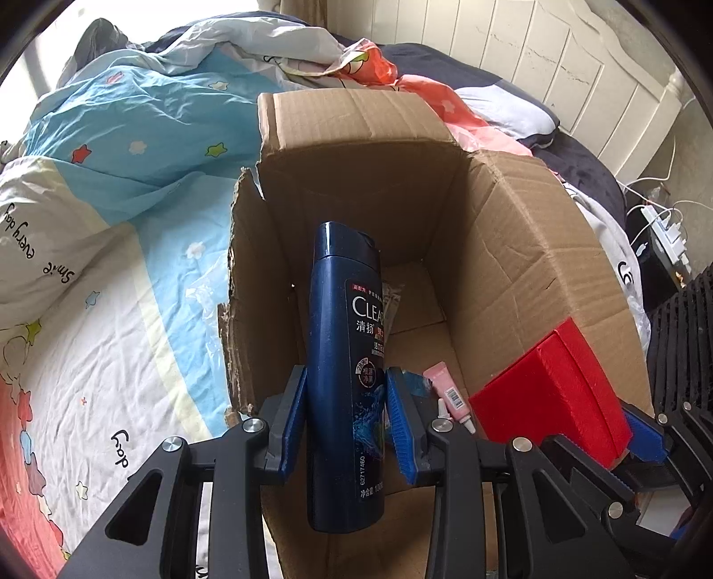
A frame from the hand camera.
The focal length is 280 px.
How do the brown cardboard box at (493, 256) and the red block at (558, 389) compare, which is closer to the camera?
Going with the red block.
Tell me the distance between the dark blue plastic shampoo bottle at (345, 356) and the brown cardboard box at (493, 256).
It comes to 145 mm.
What's the dark blue plastic shampoo bottle at (345, 356)'s width?
Approximately 31 mm.
Quick one: depth of the dark blue plastic shampoo bottle at (345, 356)?
It's 103 mm away.
